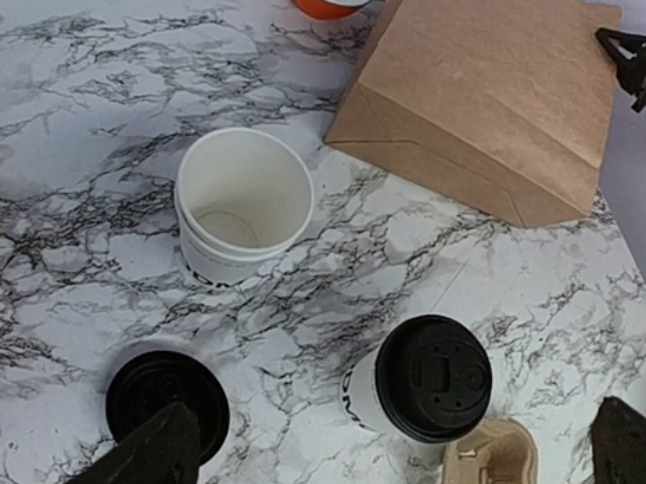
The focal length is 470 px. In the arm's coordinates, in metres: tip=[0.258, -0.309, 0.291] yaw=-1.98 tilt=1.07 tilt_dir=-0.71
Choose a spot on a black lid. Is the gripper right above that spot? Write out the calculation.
Black lid: pixel (431, 366)
Spot straight below the gripper: (220, 438)
Offset right in the image ~ 0.116 m
Offset up in the image ~ 0.052 m
Image right, in the arm's axes = (cos(yaw), sin(yaw)) = (cos(-1.98), sin(-1.98)) = (-0.398, -0.917)
Image up, in the arm's axes = (-sin(yaw), cos(yaw)) = (0.917, -0.398)
Move = offset right * image right + offset up * image up = 0.116 * (-0.398, -0.917) + 0.052 * (0.917, -0.398) = (0.002, -0.127) m
Target = tip + move = (0.258, -0.309) + (0.002, -0.127) = (0.260, -0.436) m
Length of the move = sqrt(0.002**2 + (-0.127)**2) = 0.127 m
Lined up (within 0.02 m)? 0.127 >= 0.02, so no
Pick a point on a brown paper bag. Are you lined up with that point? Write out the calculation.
Brown paper bag: pixel (478, 97)
Spot straight below the gripper: (220, 438)
Offset right in the image ~ 0.174 m
Offset up in the image ~ 0.299 m
Image right, in the arm's axes = (cos(yaw), sin(yaw)) = (cos(-1.98), sin(-1.98)) = (-0.398, -0.917)
Image up, in the arm's axes = (-sin(yaw), cos(yaw)) = (0.917, -0.398)
Move = offset right * image right + offset up * image up = 0.174 * (-0.398, -0.917) + 0.299 * (0.917, -0.398) = (0.205, -0.279) m
Target = tip + move = (0.258, -0.309) + (0.205, -0.279) = (0.463, -0.588) m
Length of the move = sqrt(0.205**2 + (-0.279)**2) = 0.346 m
Lined up (within 0.02 m)? 0.346 >= 0.02, so no
